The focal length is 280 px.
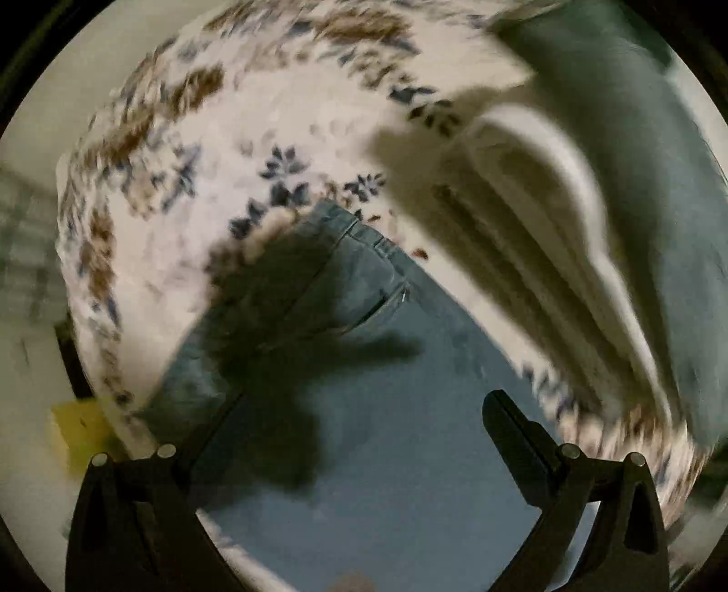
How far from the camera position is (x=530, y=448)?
0.074m

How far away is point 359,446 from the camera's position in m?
0.166

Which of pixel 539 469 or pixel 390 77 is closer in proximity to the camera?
pixel 539 469

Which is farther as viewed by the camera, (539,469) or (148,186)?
(148,186)

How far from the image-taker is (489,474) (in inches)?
6.47

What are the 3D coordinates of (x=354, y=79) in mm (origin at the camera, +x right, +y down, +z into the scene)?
(-13, -208, 188)

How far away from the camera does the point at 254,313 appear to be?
0.571ft

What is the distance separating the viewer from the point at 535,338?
0.544 ft

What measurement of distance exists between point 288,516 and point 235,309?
158 mm

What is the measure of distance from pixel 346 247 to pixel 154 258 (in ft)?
0.551

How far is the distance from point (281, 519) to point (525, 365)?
0.210 metres

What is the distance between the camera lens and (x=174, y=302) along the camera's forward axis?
179mm

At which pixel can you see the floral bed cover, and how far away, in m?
[282, 114], 0.187 m

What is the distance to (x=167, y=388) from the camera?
17.5cm

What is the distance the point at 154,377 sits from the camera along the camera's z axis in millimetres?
178

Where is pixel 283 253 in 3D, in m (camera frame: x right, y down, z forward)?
(-0.056, -0.038, 0.176)

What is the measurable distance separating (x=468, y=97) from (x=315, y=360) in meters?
0.253
